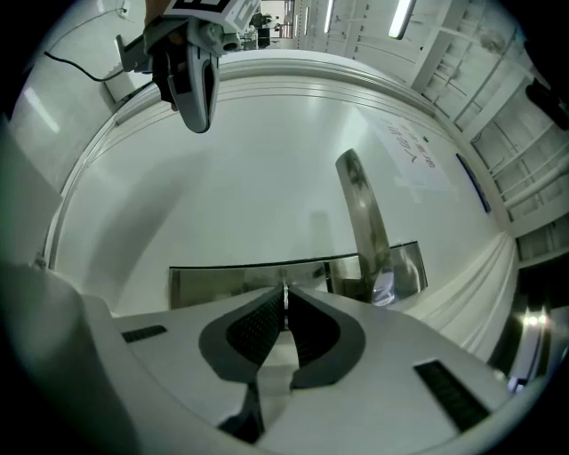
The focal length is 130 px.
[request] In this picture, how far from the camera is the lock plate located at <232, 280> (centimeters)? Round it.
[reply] Its depth is about 13 cm.
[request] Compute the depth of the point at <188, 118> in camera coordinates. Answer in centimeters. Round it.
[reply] Looks like 11 cm.
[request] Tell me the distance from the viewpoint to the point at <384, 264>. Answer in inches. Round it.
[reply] About 3 in.
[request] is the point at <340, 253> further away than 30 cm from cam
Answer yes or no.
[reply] no
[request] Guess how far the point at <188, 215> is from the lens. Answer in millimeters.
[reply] 161 mm.
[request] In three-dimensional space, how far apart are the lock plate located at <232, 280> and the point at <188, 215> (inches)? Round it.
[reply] Looks like 4 in.
